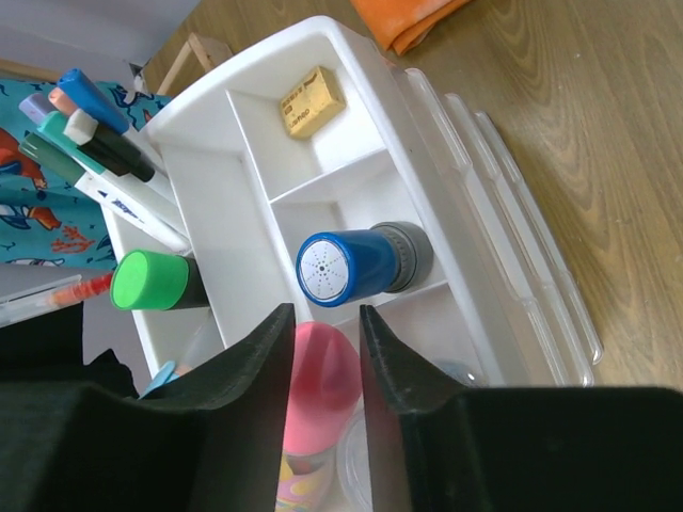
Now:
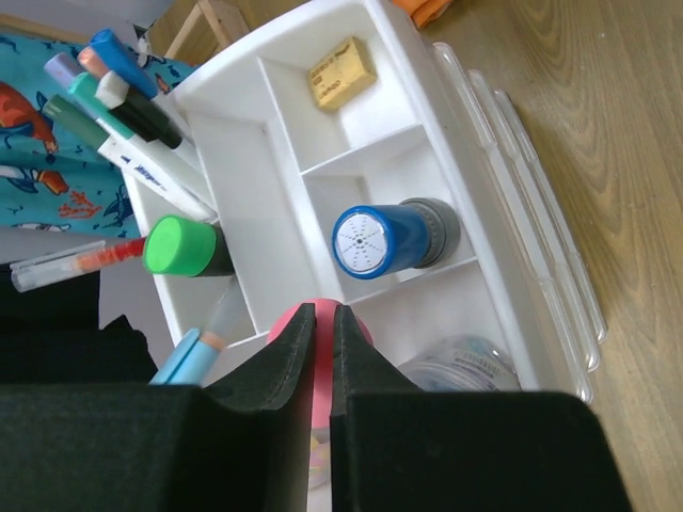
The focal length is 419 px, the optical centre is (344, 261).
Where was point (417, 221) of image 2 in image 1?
[385, 245]
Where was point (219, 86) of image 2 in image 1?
[190, 119]
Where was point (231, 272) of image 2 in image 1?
[207, 303]
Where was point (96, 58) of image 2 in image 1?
[64, 96]
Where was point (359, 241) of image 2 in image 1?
[321, 268]
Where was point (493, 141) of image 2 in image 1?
[469, 162]
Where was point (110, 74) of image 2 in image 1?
[78, 111]
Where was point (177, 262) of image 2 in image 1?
[145, 297]
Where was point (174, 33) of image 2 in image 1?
[167, 70]
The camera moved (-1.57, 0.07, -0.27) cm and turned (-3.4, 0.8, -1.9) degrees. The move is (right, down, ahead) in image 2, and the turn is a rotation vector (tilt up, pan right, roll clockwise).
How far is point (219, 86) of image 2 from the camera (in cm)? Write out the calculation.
Same point in image 1: (190, 119)
Lens distortion: small
Corrected for the turn = (190, 119) rotated by (3.4, -0.8, 1.9) degrees = (185, 85)
Disparity in x = 185 − 219 = -34 px
Pixels from centre = 185 − 344 = -159 px
Depth = (focal length × move right − pixels from centre × move ahead) / disparity = (419 × (-1.57) − (-159) × (-0.27)) / (-34) = (-657.83 − 42.93) / (-34) = -700.76 / (-34) = 20.6 cm
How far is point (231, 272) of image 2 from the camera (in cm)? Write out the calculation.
Same point in image 1: (207, 303)
Lens distortion: small
Corrected for the turn = (207, 303) rotated by (3.4, -0.8, 1.9) degrees = (200, 273)
Disparity in x = 200 − 231 = -31 px
Pixels from centre = 200 − 344 = -144 px
Depth = (focal length × move right − pixels from centre × move ahead) / disparity = (419 × (-1.57) − (-144) × (-0.27)) / (-31) = (-657.83 − 38.88) / (-31) = -696.71 / (-31) = 22.5 cm
